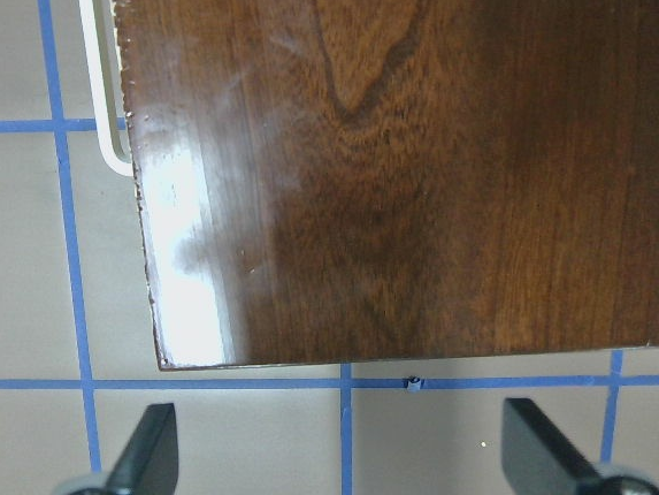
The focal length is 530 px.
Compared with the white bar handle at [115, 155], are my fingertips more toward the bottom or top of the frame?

bottom

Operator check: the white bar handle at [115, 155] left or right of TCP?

left

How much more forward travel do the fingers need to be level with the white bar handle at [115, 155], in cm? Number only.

14.5

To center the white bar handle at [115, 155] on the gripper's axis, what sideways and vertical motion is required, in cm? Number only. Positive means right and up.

(-11.3, 7.8)

